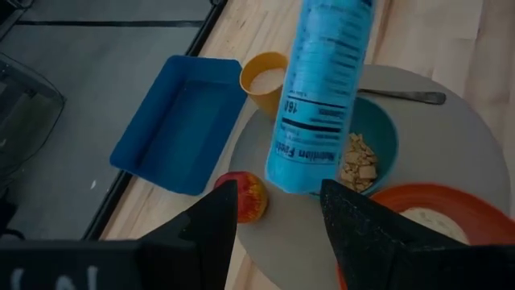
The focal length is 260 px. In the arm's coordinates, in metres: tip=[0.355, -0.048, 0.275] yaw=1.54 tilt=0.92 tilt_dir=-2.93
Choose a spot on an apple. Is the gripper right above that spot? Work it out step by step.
Apple: pixel (245, 196)
Where the gripper would land: (332, 265)
Gap right in the picture ≈ -0.093 m
Gap up in the picture ≈ 0.077 m
Picture right, in the arm's axes = (cos(yaw), sin(yaw)) = (cos(1.54), sin(1.54)) = (0.031, 1.000)
Picture up, in the arm's axes = (-sin(yaw), cos(yaw)) = (-1.000, 0.031)
Move = gap right × picture right + gap up × picture up = -0.093 × (0.031, 1.000) + 0.077 × (-1.000, 0.031) = (-0.080, -0.091) m
Goal = tip + move = (0.355, -0.048) + (-0.080, -0.091) = (0.275, -0.139) m
Distance to move = √((-0.080)² + (-0.091)²) = 0.121 m
Lined up (within 0.02 m)? 0.121 ≥ 0.02, so no
